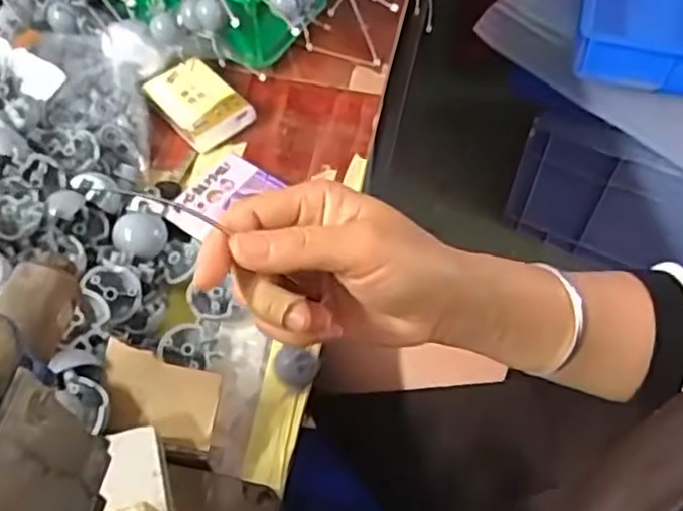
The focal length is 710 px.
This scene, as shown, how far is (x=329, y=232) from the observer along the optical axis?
304 mm

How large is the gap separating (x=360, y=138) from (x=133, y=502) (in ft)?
1.109

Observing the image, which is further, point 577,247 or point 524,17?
point 577,247

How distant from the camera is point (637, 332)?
40.0 cm

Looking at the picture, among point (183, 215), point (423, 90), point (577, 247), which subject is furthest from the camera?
point (423, 90)

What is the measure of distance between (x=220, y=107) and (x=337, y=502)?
49.3 cm

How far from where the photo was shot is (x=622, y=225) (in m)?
1.326

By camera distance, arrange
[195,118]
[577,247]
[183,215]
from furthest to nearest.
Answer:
[577,247], [195,118], [183,215]

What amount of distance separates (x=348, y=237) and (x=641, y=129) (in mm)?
905

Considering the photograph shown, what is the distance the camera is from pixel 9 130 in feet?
1.672

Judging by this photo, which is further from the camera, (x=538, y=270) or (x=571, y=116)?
(x=571, y=116)

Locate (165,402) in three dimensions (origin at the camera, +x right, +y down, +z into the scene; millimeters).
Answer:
(-103, 86, 414)

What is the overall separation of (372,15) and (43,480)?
51.0cm

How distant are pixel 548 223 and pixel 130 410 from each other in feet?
3.635

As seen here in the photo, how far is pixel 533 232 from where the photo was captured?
141.9cm

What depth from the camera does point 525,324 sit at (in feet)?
1.194

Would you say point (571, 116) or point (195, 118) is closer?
point (195, 118)

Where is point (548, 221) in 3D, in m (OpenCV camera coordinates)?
(0.402, -0.065, 1.373)

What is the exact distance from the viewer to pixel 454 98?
5.607 ft

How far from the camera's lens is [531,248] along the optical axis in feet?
4.922

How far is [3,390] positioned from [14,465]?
25 mm

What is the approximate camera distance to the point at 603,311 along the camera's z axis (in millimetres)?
396

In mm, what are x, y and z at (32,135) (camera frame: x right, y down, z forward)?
(-230, -90, 527)
